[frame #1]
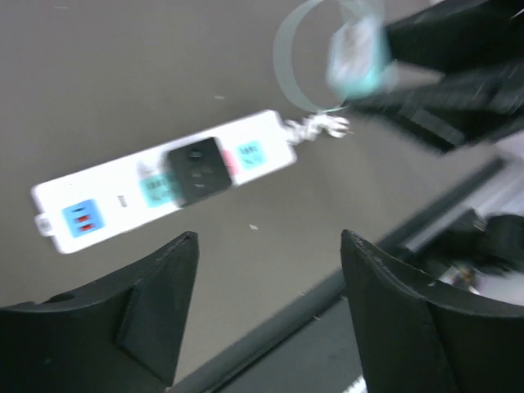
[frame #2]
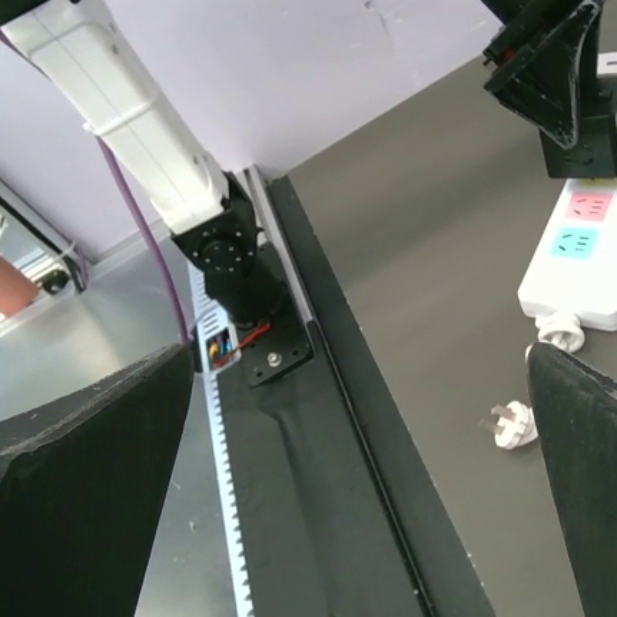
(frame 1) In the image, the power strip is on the left.
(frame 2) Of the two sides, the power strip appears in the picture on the right.
